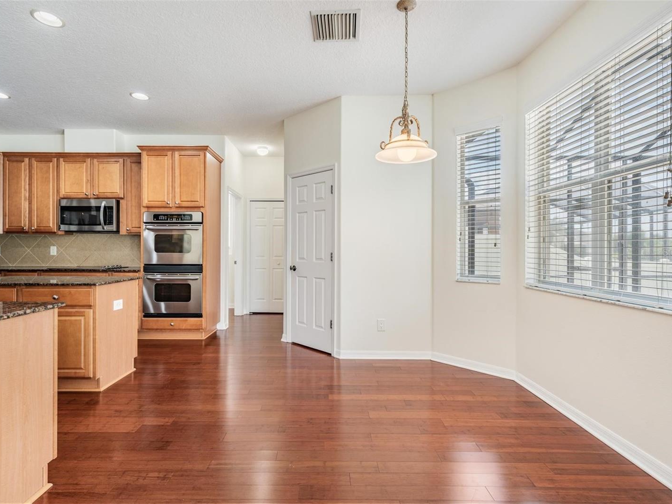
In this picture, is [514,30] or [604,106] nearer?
[604,106]

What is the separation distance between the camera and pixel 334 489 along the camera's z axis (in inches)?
66.6

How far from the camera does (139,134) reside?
5.06m

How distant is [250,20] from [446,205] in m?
2.37

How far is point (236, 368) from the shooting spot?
11.2ft

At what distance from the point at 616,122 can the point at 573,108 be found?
462mm

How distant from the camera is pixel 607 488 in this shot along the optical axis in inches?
69.3

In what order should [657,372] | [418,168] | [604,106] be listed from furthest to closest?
[418,168] → [604,106] → [657,372]

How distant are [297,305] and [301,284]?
27 centimetres

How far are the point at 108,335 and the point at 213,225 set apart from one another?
222 centimetres

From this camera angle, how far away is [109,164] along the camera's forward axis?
15.3 ft

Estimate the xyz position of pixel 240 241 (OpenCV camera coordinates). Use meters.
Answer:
(-1.67, -0.19, 6.16)

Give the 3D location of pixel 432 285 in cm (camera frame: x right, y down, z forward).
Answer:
(101, 35, 377)

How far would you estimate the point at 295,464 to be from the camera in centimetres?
188

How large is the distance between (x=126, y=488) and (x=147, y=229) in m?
3.47

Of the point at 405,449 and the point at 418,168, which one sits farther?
the point at 418,168

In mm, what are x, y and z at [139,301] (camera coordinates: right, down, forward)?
(-2546, 638, 4527)

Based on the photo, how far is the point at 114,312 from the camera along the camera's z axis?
303 centimetres

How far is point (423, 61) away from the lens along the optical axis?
10.1 ft

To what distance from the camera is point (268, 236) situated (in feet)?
20.9

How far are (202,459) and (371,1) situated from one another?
298 cm

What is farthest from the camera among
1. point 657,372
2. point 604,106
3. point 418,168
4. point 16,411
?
point 418,168
